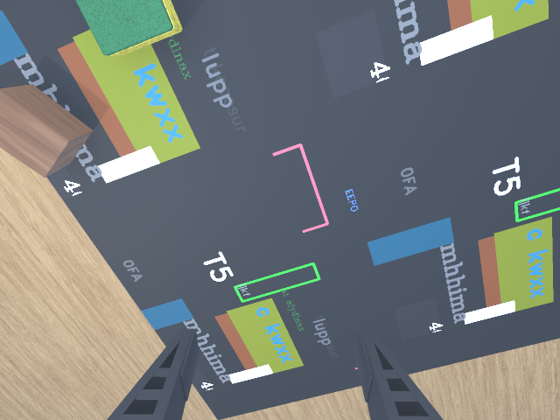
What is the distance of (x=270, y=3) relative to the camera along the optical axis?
291 mm

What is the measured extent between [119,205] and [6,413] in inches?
78.73

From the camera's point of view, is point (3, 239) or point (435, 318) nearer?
point (435, 318)

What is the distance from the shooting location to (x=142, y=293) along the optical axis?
0.428m

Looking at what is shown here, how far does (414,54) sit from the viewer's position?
1.015 ft

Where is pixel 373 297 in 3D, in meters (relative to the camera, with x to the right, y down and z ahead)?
(0.120, 0.113, 0.432)

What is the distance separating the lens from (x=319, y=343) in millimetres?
466

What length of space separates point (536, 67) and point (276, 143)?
254 mm

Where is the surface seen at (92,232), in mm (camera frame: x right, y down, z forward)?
(-217, 26, 389)

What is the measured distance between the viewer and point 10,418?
1670 millimetres

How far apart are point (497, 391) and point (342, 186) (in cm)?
179.1

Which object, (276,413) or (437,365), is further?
(276,413)

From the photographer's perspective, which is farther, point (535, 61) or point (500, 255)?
point (500, 255)

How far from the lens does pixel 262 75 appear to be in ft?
1.039

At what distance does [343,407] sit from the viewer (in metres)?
1.638

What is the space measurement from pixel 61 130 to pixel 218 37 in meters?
0.164

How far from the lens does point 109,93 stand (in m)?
0.323
